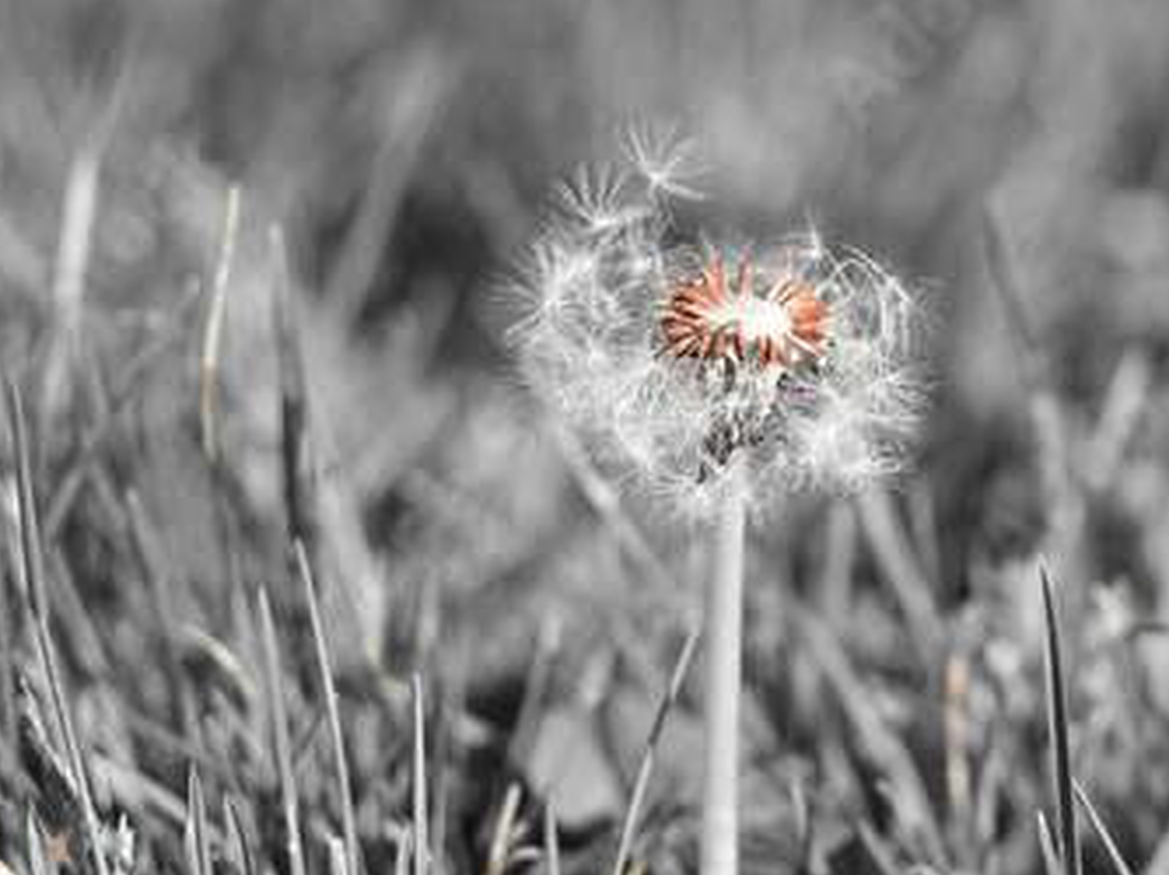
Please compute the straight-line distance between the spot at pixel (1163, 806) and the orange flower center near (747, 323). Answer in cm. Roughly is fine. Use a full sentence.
The straight-line distance between the spot at pixel (1163, 806) and the orange flower center near (747, 323) is 11 cm.
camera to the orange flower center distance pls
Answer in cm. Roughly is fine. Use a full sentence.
The orange flower center is at a depth of 19 cm.
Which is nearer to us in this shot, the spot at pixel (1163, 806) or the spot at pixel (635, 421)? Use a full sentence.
The nearer to the camera, of the spot at pixel (1163, 806) and the spot at pixel (635, 421), is the spot at pixel (635, 421).
